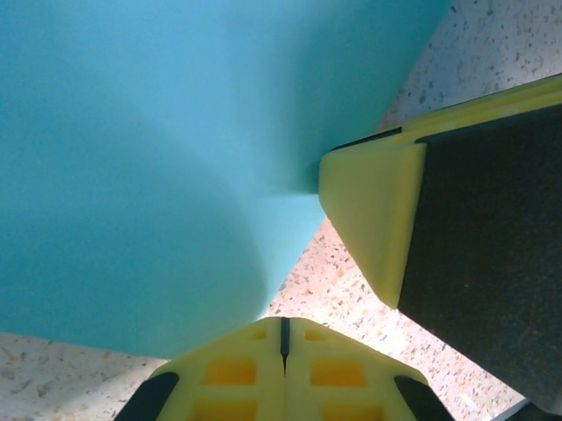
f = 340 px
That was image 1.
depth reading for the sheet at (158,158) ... 3.1in.
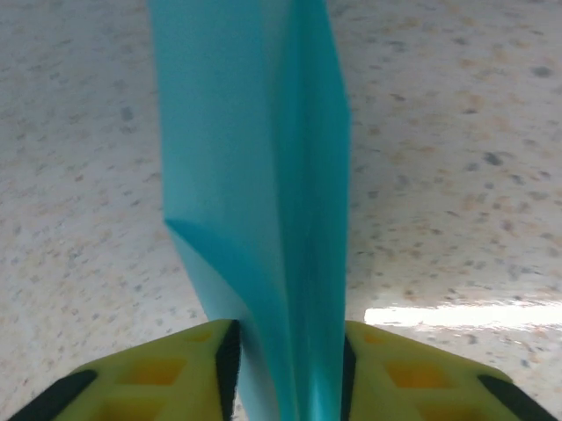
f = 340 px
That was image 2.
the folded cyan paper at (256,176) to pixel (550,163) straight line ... 3.6in.
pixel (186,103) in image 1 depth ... 3.1in.
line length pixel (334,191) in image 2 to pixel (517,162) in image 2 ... 2.2in.
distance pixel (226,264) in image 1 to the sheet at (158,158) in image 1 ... 1.4in.
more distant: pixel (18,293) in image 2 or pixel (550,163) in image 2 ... Pixel (18,293) in image 2.
